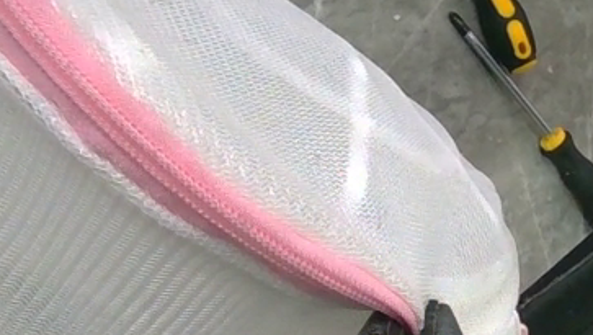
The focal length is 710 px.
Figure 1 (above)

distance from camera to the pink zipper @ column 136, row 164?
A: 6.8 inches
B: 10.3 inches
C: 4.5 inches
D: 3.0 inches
C
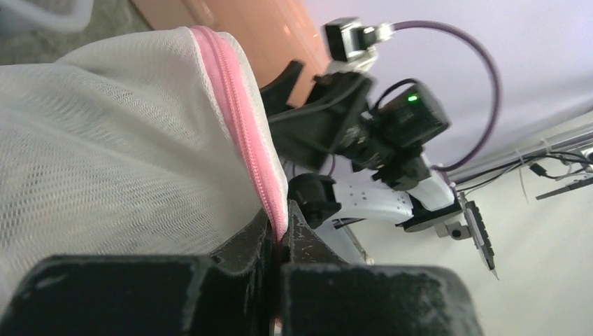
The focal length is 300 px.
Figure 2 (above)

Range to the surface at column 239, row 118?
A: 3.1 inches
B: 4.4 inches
B
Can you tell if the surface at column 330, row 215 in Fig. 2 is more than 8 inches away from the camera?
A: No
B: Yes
B
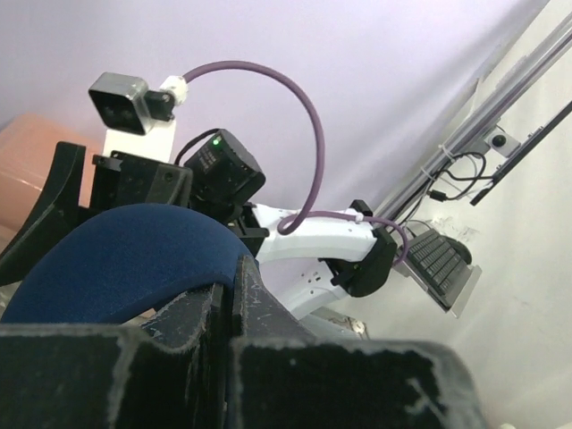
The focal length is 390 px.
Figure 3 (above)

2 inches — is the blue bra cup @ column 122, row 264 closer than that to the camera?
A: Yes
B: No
B
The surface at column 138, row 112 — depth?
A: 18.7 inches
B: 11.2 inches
B
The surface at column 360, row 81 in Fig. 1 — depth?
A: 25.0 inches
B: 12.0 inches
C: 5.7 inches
C
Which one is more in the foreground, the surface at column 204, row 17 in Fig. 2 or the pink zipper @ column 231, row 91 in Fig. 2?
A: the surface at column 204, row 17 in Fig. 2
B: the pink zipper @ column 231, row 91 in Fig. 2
B
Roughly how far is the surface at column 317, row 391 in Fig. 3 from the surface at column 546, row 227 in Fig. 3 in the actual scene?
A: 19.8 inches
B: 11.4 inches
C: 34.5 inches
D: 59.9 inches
D
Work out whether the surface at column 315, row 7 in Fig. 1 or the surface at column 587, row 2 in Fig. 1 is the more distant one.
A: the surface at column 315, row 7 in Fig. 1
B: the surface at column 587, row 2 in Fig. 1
B
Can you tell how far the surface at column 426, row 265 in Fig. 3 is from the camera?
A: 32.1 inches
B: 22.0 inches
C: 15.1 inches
A
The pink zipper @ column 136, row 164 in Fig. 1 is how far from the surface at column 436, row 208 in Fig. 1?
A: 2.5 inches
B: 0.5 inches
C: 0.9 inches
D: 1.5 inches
A
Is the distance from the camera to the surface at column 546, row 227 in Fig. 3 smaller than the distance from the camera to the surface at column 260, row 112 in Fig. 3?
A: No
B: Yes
A
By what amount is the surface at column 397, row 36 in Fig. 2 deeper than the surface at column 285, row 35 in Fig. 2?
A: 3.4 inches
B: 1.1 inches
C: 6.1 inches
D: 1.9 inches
C
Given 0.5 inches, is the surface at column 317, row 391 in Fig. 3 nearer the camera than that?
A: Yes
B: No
B
